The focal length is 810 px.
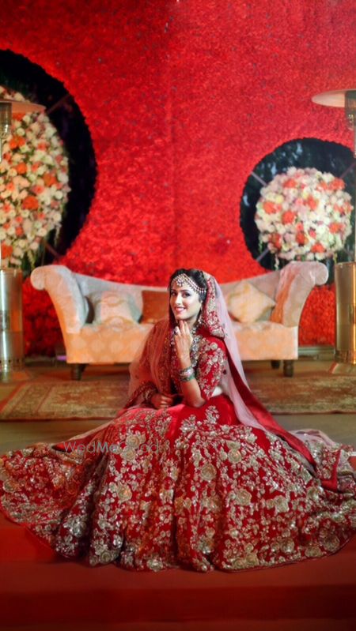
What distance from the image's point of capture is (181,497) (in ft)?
9.18

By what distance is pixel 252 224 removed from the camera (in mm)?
7781

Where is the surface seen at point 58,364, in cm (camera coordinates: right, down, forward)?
(-112, 46, 761)

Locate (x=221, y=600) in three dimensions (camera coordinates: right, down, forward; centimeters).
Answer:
(13, 89, 252)

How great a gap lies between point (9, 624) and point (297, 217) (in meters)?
5.80

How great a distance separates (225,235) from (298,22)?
2.10m

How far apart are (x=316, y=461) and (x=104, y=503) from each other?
93 cm

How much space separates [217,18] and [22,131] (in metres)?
2.10

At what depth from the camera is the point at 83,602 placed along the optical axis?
2.52m

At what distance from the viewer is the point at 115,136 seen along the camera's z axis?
761 cm

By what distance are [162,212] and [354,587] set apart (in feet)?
18.1

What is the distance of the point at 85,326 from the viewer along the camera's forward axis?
6578 millimetres

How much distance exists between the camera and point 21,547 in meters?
2.89

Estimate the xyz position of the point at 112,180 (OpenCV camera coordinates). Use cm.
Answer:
(-62, -128, 764)

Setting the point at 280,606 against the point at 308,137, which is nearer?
the point at 280,606

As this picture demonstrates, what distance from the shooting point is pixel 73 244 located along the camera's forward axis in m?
7.69

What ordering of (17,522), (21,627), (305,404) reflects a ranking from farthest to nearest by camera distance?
(305,404) → (17,522) → (21,627)

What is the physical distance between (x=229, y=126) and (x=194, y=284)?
15.5 feet

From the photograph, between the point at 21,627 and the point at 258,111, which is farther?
the point at 258,111

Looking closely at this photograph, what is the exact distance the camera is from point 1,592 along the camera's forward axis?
2.55m

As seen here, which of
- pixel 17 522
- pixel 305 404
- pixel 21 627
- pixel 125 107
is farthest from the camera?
pixel 125 107

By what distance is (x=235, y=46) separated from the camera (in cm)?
759

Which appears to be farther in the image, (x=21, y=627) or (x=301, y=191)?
(x=301, y=191)
